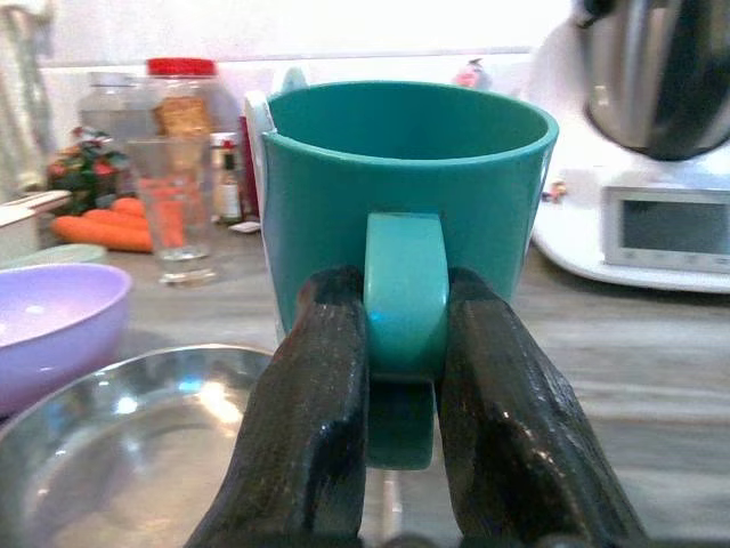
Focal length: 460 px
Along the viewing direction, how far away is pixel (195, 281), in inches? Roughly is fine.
approximately 19 in

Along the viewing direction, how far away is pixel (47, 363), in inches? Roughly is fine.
approximately 10 in

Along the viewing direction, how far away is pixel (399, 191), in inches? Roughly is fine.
approximately 4 in

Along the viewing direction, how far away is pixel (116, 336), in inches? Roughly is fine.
approximately 11 in

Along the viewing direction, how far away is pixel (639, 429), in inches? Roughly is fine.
approximately 10 in

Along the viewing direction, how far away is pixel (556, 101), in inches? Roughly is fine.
approximately 20 in

